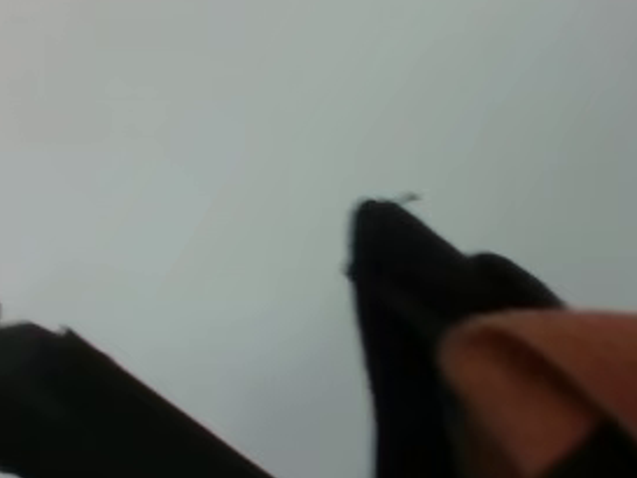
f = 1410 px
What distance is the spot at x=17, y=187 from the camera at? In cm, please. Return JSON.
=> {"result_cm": 58}
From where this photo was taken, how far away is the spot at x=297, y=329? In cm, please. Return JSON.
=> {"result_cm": 48}
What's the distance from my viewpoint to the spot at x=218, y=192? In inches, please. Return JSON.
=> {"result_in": 21}
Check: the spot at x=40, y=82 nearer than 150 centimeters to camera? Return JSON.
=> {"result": true}
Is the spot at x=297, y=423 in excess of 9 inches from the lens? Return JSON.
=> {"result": true}
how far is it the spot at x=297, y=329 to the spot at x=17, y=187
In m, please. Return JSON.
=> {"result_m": 0.16}
